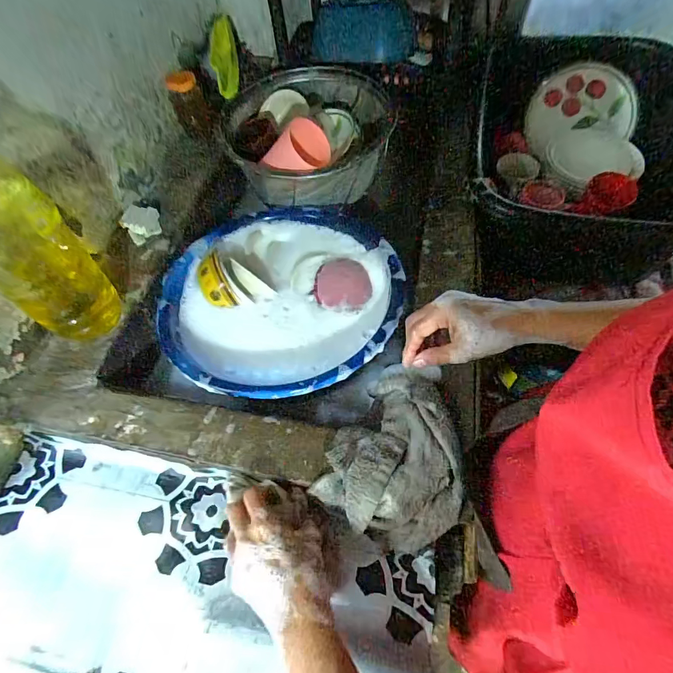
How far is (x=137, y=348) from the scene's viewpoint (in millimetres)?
554

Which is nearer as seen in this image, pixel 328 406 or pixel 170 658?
pixel 170 658

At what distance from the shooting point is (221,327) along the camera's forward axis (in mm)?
597

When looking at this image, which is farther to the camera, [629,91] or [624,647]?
[629,91]

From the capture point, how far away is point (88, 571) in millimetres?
433

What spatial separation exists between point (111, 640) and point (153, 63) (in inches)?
34.06

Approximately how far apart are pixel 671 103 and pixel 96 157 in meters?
1.134

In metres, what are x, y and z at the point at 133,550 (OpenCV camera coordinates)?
(-0.228, 0.241, 0.444)

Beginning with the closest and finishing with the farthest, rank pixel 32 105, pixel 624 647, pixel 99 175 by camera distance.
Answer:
1. pixel 624 647
2. pixel 32 105
3. pixel 99 175

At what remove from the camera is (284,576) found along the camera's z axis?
1.137ft

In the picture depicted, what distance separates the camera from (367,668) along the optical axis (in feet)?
1.200

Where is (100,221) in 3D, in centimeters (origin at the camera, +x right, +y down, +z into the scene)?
(-36.9, -18.0, 61.7)

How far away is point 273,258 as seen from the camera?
66.5 centimetres

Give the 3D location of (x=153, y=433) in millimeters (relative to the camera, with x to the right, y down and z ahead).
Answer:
(-217, 116, 470)

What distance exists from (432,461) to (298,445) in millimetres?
149

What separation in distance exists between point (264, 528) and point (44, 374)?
0.368 meters

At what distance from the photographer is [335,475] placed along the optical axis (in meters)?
0.421

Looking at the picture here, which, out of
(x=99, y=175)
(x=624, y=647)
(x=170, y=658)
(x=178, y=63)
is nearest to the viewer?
(x=624, y=647)

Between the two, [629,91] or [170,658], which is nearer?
[170,658]

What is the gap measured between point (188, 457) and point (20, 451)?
24.5cm

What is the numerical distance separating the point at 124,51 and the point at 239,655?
0.851 m

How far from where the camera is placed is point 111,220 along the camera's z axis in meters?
0.636

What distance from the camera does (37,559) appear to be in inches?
17.37
